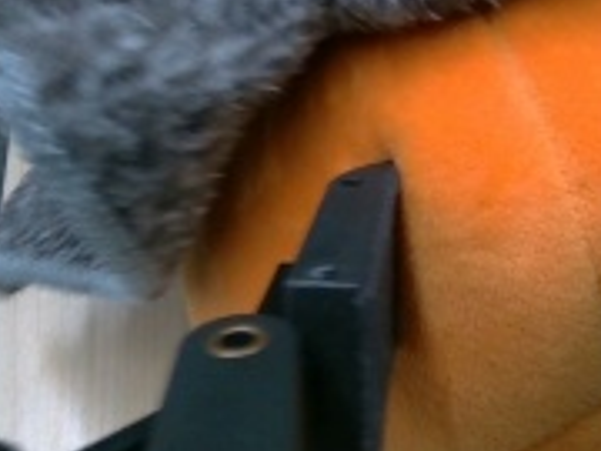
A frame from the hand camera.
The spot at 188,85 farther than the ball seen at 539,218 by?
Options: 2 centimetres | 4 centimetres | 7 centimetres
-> 2 centimetres
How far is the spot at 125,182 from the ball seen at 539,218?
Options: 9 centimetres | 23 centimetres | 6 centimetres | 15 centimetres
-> 6 centimetres
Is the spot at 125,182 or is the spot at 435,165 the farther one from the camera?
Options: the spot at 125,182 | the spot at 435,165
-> the spot at 125,182
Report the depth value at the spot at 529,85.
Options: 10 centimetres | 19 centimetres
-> 10 centimetres
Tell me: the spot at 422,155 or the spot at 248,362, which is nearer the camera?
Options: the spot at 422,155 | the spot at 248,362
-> the spot at 248,362
